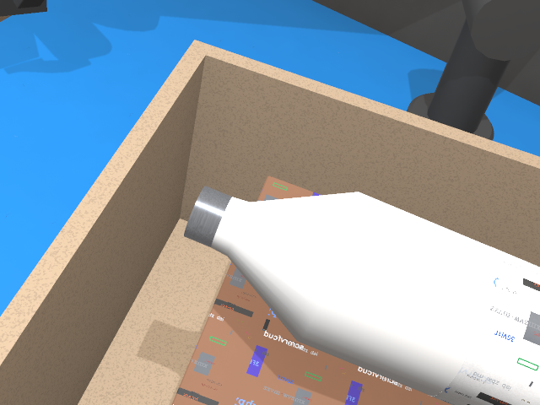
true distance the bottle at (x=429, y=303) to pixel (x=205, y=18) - 22.9 in.
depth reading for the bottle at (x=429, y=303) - 15.4 in.
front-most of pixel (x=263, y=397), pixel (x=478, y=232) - Pixel (x=263, y=397).
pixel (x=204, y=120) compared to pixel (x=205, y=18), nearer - Pixel (x=204, y=120).
